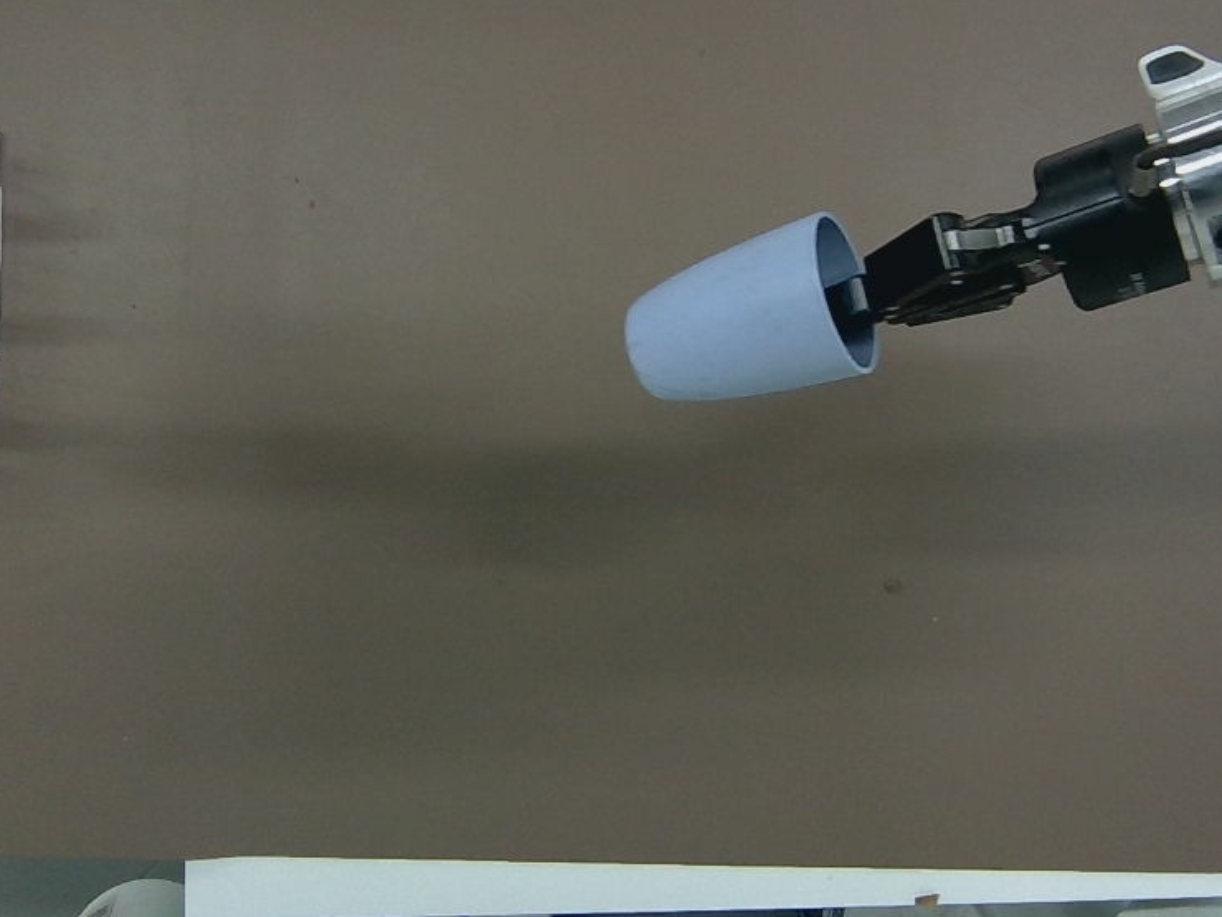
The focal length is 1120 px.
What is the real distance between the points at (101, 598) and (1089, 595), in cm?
72.7
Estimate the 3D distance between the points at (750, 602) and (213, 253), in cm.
48.0
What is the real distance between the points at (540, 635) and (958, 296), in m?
0.455
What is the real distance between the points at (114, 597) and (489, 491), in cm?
28.1
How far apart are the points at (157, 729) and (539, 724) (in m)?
0.276
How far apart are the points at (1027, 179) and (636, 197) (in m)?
0.302
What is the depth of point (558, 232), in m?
0.858
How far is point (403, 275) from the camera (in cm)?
85.5
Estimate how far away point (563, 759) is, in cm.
82.1
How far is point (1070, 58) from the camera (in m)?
0.876
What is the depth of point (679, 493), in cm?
84.3
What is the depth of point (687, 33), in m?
0.876
